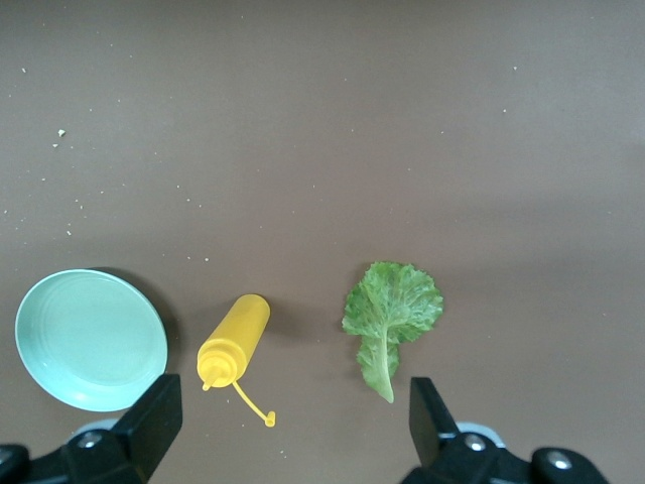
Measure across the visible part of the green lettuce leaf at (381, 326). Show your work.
Physical size ≈ 14.0 cm
Edge pixels: (360, 365), (415, 267)
Size in pixels = √((415 - 360)² + (365 - 267)²) = 112 px
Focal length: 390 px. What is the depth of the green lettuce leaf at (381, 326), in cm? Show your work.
Distance = focal length · physical size / size in pixels = 390 · 14.0 / 112 = 48.8 cm
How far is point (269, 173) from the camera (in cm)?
46.2
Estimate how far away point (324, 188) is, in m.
0.463
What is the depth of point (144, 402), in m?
0.125
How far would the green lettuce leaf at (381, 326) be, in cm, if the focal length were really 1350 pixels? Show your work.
Distance = focal length · physical size / size in pixels = 1350 · 14.0 / 112 = 168.8 cm
